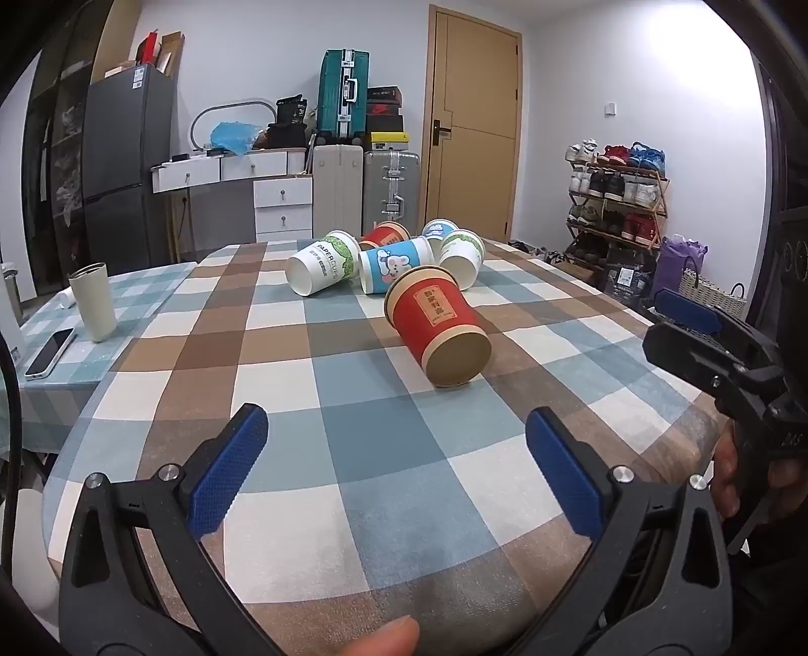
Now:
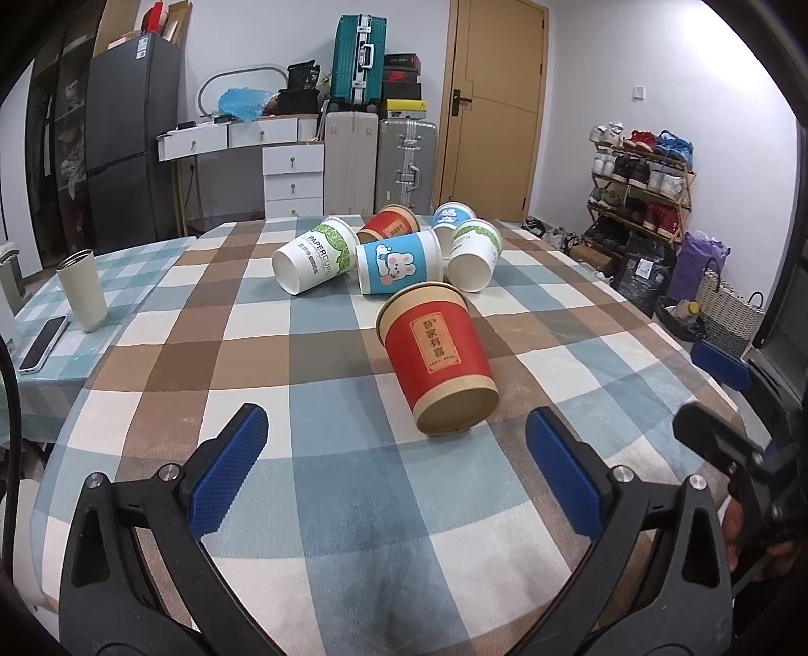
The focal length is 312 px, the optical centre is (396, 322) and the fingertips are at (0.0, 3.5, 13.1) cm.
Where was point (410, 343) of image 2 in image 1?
[414, 309]
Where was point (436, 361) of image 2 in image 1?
[437, 317]
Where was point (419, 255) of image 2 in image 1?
[414, 257]
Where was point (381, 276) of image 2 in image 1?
[382, 275]
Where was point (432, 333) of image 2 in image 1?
[432, 299]
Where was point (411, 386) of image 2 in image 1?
[418, 343]
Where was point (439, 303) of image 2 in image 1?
[435, 279]
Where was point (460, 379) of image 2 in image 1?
[458, 327]
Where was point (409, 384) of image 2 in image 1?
[416, 342]
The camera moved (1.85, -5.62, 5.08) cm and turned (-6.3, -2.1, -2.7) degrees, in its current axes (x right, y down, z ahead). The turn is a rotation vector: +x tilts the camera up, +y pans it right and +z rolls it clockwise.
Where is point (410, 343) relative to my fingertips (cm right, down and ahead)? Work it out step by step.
Same point in image 1: (414, 309)
Lens distortion: small
Without the rotation = (414, 309) rotated by (6.3, 2.1, 2.7) degrees = (427, 275)
Shift in y = 275 − 343 = -68 px
Pixels from centre = 275 − 322 = -47 px
Depth = (focal length × move down − pixels from centre × move ahead) / shift = (312 × (-5.62) − (-47) × 5.08) / (-68) = (-1753.44 − (-238.76)) / (-68) = -1514.68 / (-68) = 22.3 cm
Right of the camera = (x − centre x) × depth / focal length = (410 − 396) × 22.3 / 312 = 1.0 cm
Down from the camera = (y − centre y) × depth / focal length = (343 − 322) × 22.3 / 312 = 1.5 cm
Offset = (right, down, depth) − fingertips = (1.0, 1.5, 22.3) − (0.0, 3.5, 13.1) = (1.0, -2.0, 9.2) cm
Between the fingers? no
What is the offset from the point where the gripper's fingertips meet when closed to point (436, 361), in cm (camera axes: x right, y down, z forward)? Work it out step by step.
Same point in image 1: (437, 317)
Lens distortion: small
Without the rotation = (437, 317) rotated by (6.3, 2.1, 2.7) degrees = (450, 285)
Shift in y = 285 − 361 = -76 px
Pixels from centre = 285 − 322 = -37 px
Depth = (focal length × move down − pixels from centre × move ahead) / shift = (312 × (-5.62) − (-37) × 5.08) / (-76) = (-1753.44 − (-187.96)) / (-76) = -1565.48 / (-76) = 20.6 cm
Right of the camera = (x − centre x) × depth / focal length = (436 − 396) × 20.6 / 312 = 2.6 cm
Down from the camera = (y − centre y) × depth / focal length = (361 − 322) × 20.6 / 312 = 2.6 cm
Offset = (right, down, depth) − fingertips = (2.6, 2.6, 20.6) − (0.0, 3.5, 13.1) = (2.6, -0.9, 7.5) cm
Between the fingers? no
